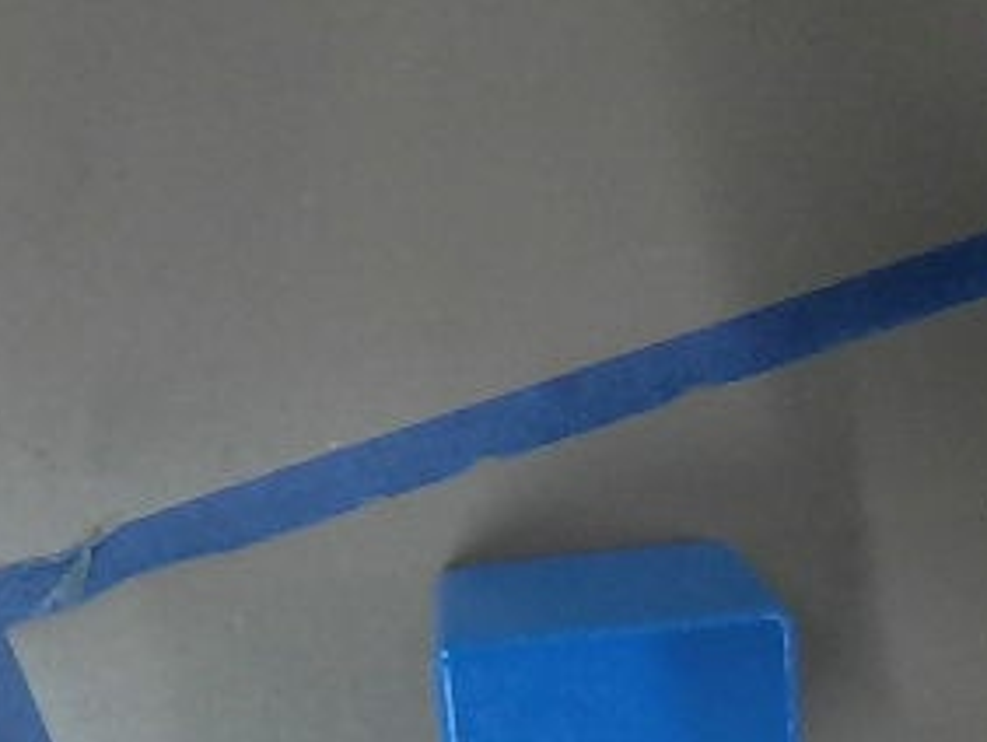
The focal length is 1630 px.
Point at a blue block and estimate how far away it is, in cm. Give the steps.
Pixel: (607, 677)
Edge pixels: (435, 681), (792, 669)
Apparent span = √((792 - 435)² + (681 - 669)²) = 357 px
Real span ≈ 4.9 cm
Depth = focal length × real span / apparent span = 1630 × 4.9 / 357 = 22.4 cm
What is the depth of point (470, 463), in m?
0.264
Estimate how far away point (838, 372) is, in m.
0.265
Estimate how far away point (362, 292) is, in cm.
25.6
